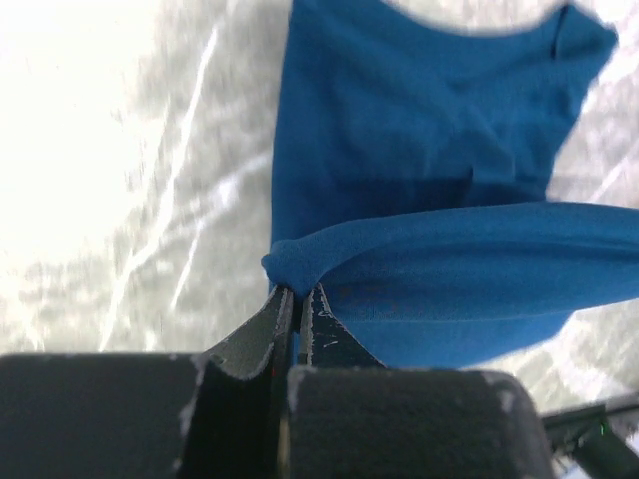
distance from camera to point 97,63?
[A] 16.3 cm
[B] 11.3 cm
A
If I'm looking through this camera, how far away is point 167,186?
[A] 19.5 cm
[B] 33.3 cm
A
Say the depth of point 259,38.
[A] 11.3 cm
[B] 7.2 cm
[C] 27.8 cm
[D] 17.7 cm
D
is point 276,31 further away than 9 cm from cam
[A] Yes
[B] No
A
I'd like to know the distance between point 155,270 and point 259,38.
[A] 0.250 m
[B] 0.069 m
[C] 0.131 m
C
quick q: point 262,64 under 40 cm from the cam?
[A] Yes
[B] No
A
